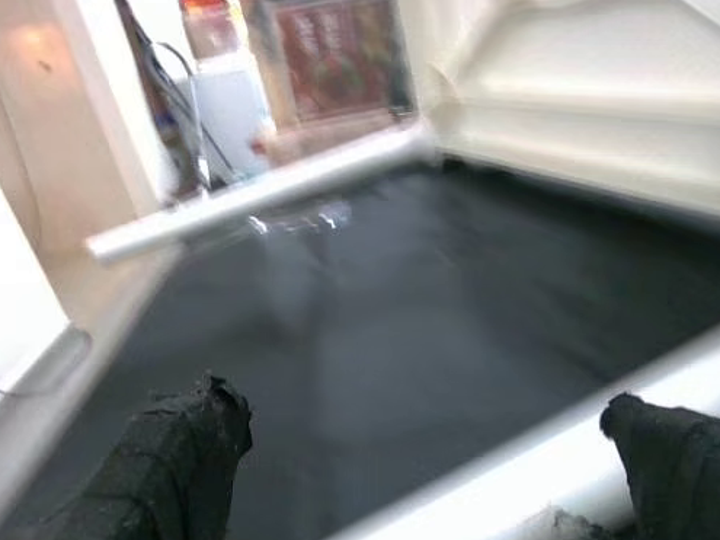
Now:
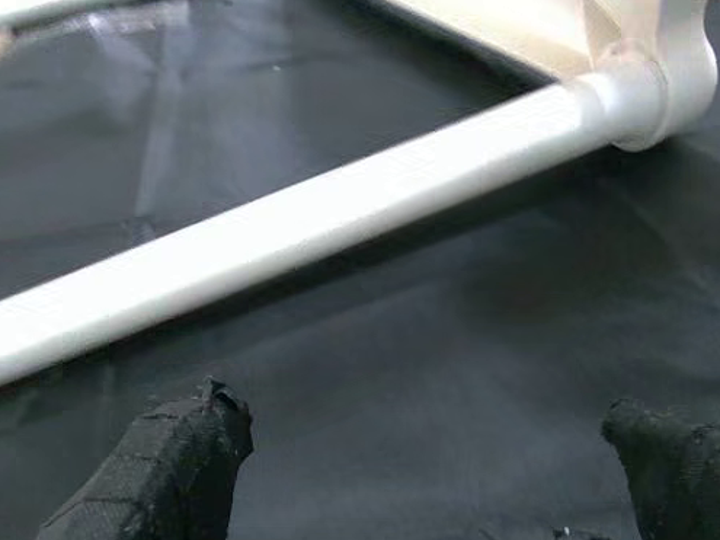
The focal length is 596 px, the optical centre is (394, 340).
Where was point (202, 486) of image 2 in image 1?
on the gripper
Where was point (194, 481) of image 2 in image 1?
on the gripper
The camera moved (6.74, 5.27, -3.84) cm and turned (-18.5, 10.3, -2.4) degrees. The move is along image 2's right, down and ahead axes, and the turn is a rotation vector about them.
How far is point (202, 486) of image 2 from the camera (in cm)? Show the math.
Match in image 1: it moves with the camera, so can't triangulate
Depth by eye: about 8.3 cm
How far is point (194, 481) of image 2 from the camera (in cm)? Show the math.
Match in image 1: it moves with the camera, so can't triangulate
Depth by eye: about 8.0 cm
